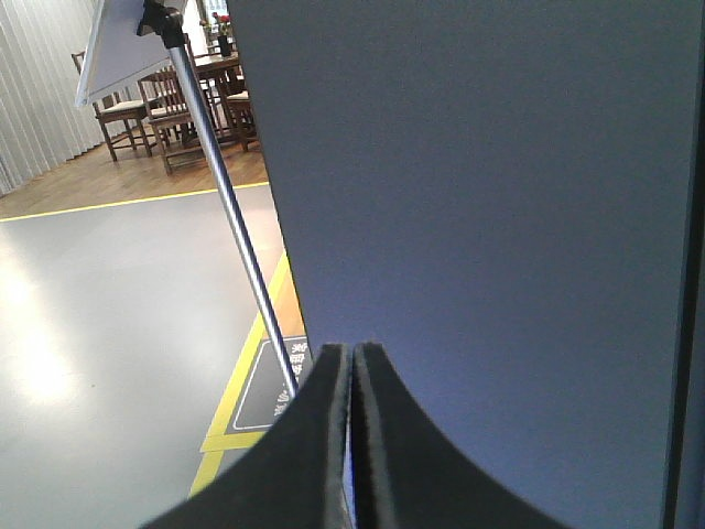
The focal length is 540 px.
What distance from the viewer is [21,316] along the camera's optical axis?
2534 mm

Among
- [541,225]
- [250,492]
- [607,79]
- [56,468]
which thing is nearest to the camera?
[250,492]

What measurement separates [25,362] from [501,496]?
2487mm

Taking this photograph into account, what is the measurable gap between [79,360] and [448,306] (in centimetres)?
193.3

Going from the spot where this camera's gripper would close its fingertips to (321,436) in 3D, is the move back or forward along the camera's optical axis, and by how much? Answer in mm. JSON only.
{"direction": "back", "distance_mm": 41}

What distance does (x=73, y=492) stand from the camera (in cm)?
145.9

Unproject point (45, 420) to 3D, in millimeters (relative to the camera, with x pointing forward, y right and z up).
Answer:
(1773, -989, -566)

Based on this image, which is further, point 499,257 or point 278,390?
point 278,390

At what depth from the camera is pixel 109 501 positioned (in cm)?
140.2

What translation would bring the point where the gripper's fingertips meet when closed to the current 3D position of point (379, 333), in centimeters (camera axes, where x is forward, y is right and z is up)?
(44.1, 2.8, -6.1)

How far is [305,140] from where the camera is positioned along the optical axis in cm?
47.7

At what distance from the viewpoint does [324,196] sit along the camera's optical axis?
0.50m

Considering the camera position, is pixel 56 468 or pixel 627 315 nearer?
pixel 627 315

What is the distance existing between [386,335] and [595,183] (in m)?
0.24

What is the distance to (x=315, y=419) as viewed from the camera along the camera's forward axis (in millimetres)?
84

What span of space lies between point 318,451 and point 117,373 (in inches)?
82.38

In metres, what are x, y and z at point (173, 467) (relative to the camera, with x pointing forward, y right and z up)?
(1.466, -0.478, -0.595)

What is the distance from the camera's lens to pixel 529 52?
1.421ft

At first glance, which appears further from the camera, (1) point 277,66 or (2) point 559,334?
(2) point 559,334

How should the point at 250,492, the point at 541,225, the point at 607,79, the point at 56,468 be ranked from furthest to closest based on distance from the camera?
the point at 56,468 > the point at 541,225 > the point at 607,79 > the point at 250,492

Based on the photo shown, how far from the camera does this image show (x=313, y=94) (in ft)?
1.51

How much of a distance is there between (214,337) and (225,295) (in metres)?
0.32

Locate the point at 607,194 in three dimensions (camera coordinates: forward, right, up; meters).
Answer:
(0.479, 0.222, 0.044)

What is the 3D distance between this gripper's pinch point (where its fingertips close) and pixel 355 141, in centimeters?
37.4

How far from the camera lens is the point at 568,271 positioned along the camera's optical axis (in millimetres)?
515

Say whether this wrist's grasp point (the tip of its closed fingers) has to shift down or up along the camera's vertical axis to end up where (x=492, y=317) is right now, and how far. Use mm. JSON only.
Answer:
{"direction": "down", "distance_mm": 42}

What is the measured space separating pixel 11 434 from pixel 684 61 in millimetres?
2018
